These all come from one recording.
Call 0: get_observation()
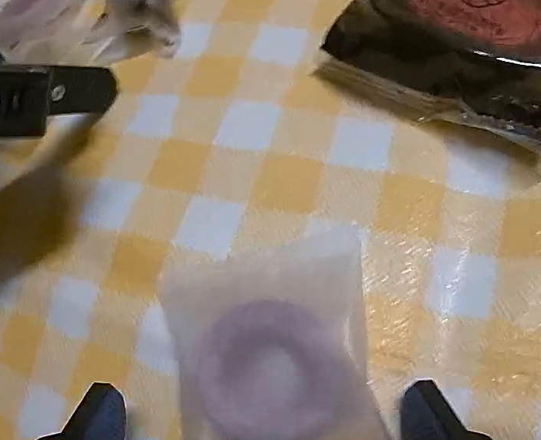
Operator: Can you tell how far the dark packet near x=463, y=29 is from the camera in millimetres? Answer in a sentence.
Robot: Looking through the camera, the dark packet near x=463, y=29 is about 123 mm away.
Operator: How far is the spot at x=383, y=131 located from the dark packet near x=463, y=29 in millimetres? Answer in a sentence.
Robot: The distance from the spot at x=383, y=131 to the dark packet near x=463, y=29 is 41 mm.
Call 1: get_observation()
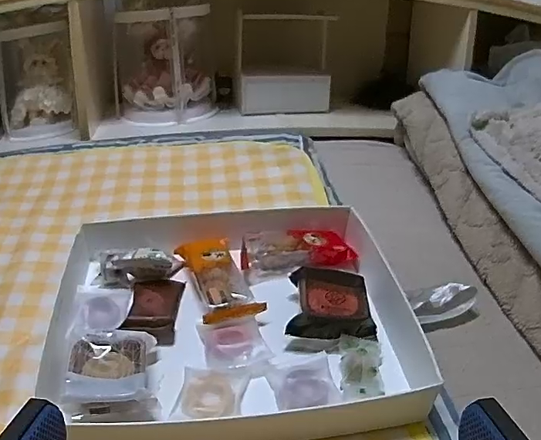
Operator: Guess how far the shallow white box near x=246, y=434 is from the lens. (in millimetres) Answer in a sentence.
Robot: In this image, the depth of the shallow white box near x=246, y=434 is roughly 317 mm.
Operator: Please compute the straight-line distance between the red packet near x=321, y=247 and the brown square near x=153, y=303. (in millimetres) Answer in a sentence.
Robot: The estimated distance from the brown square near x=153, y=303 to the red packet near x=321, y=247 is 190 mm.
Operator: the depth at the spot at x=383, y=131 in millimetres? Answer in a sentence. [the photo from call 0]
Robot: Measured from the camera, the spot at x=383, y=131 is 142 mm away.
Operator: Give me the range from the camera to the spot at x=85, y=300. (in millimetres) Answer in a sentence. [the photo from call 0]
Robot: The distance from the camera to the spot at x=85, y=300 comes out to 143 mm.
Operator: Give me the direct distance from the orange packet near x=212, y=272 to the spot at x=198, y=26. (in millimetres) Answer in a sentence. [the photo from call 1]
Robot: From the orange packet near x=212, y=272 to the spot at x=198, y=26 it is 539 mm.
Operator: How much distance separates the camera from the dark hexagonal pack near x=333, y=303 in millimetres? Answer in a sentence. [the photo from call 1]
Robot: In camera coordinates, the dark hexagonal pack near x=333, y=303 has a depth of 434 mm.
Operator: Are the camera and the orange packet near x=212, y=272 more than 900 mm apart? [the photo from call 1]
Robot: no
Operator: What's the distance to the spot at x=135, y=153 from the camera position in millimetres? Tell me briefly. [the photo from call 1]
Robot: The depth at the spot at x=135, y=153 is 716 mm.
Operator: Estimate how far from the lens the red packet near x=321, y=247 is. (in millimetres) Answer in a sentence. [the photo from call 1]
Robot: The image puts the red packet near x=321, y=247 at a depth of 516 mm.
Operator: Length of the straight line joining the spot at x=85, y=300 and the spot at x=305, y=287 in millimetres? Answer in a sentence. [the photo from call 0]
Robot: The distance separating the spot at x=85, y=300 and the spot at x=305, y=287 is roughly 72 mm.
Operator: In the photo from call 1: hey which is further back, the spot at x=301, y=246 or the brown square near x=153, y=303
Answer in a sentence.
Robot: For the spot at x=301, y=246 versus the brown square near x=153, y=303, the deeper object is the spot at x=301, y=246.
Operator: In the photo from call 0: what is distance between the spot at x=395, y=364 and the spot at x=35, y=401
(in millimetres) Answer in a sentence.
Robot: The spot at x=395, y=364 and the spot at x=35, y=401 sit about 114 mm from each other.
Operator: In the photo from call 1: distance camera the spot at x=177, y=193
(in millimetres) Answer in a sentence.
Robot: The image puts the spot at x=177, y=193 at a depth of 638 mm.
